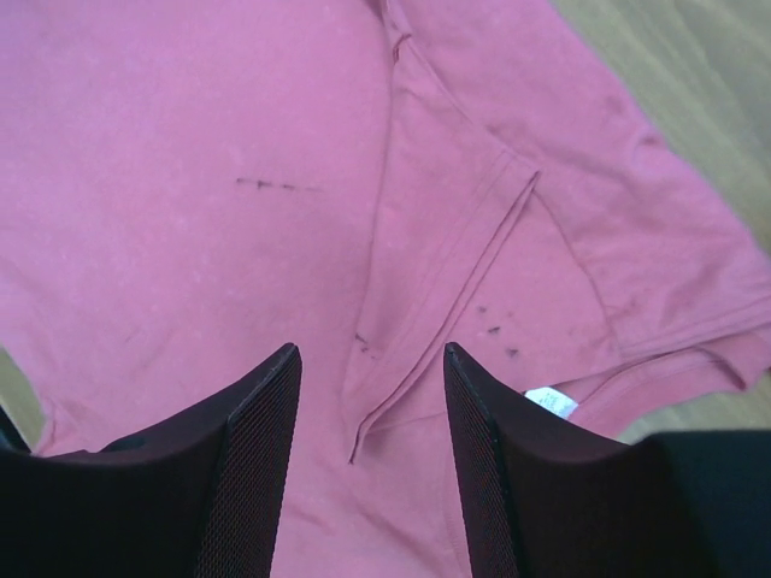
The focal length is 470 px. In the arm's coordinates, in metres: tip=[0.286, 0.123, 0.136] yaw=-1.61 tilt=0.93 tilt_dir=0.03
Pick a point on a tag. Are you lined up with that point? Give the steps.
Tag: pixel (558, 400)
Where the gripper would land, going straight down: (396, 337)
Gap right in the picture ≈ 0.088 m
Gap up in the picture ≈ -0.035 m
Picture right, in the arm's axes = (cos(yaw), sin(yaw)) = (cos(-1.61), sin(-1.61)) = (-0.039, -0.999)
Picture up, in the arm's axes = (-sin(yaw), cos(yaw)) = (0.999, -0.039)
Move = gap right · picture right + gap up · picture up = 0.088 · (-0.039, -0.999) + (-0.035) · (0.999, -0.039) = (-0.038, -0.087) m
Goal = tip + move = (0.286, 0.123) + (-0.038, -0.087) = (0.248, 0.036) m
Distance to move = √((-0.038)² + (-0.087)²) = 0.095 m
Lined up (within 0.02 m)? 0.095 ≥ 0.02, so no
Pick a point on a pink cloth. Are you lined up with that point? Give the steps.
Pink cloth: pixel (365, 183)
Where the gripper would land, going straight down: (396, 337)
Gap right in the picture ≈ -0.016 m
Gap up in the picture ≈ 0.088 m
Picture right, in the arm's axes = (cos(yaw), sin(yaw)) = (cos(-1.61), sin(-1.61)) = (-0.039, -0.999)
Picture up, in the arm's axes = (-sin(yaw), cos(yaw)) = (0.999, -0.039)
Move = gap right · picture right + gap up · picture up = -0.016 · (-0.039, -0.999) + 0.088 · (0.999, -0.039) = (0.089, 0.013) m
Goal = tip + move = (0.286, 0.123) + (0.089, 0.013) = (0.375, 0.136) m
Distance to move = √(0.089² + 0.013²) = 0.090 m
Lined up (within 0.02 m)? 0.090 ≥ 0.02, so no
